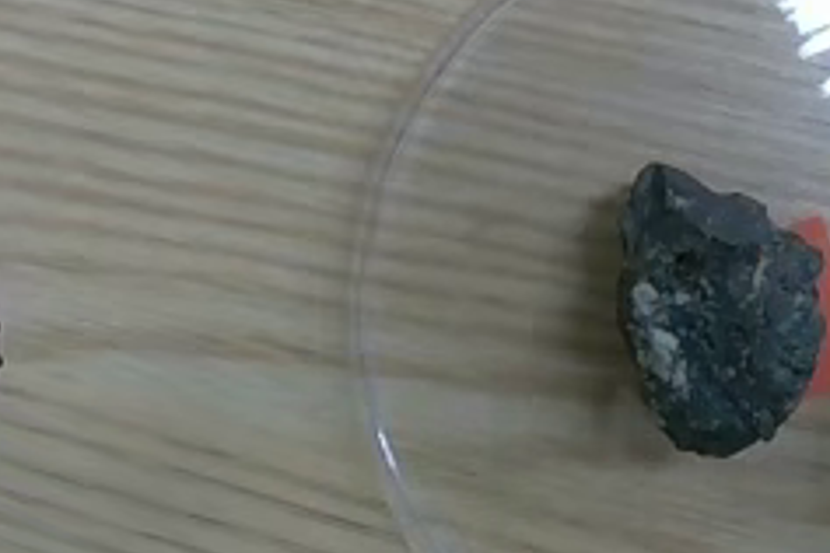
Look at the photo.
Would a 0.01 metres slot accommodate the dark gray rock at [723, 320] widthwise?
no
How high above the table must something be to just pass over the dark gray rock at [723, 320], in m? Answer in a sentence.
Measured up from the table, the highest point of the dark gray rock at [723, 320] is at 0.023 metres.
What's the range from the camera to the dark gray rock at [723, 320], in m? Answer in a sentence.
The dark gray rock at [723, 320] lies at roughly 0.139 metres from the camera.
